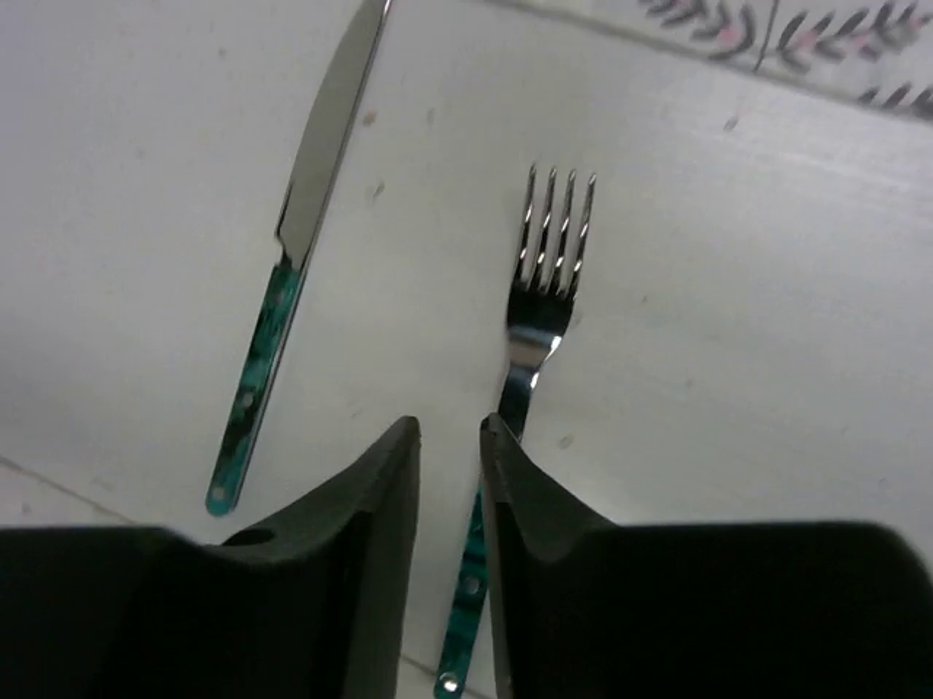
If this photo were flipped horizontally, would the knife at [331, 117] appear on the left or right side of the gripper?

right

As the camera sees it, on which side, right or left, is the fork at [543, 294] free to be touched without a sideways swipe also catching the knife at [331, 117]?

right

